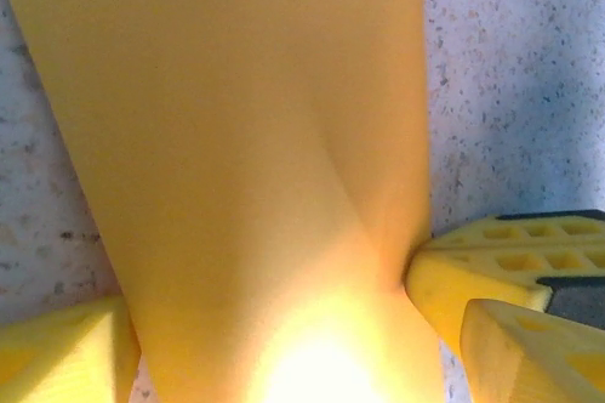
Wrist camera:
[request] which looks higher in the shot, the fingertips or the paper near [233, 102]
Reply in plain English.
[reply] The paper near [233, 102] is higher in the shot.
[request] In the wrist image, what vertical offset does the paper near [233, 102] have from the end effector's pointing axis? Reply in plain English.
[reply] Measured in the wrist cam image, the paper near [233, 102]'s vertical distance from the end effector's aim line is 0.036 m up.
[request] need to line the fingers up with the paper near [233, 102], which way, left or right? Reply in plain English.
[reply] In this image, the paper near [233, 102] sits on the gripper's left.
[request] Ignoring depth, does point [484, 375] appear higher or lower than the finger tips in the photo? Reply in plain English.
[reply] Point [484, 375] is lower in the photo.
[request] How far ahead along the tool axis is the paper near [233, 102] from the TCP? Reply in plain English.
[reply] To be level with the paper near [233, 102], the gripper must still advance 0.026 m.
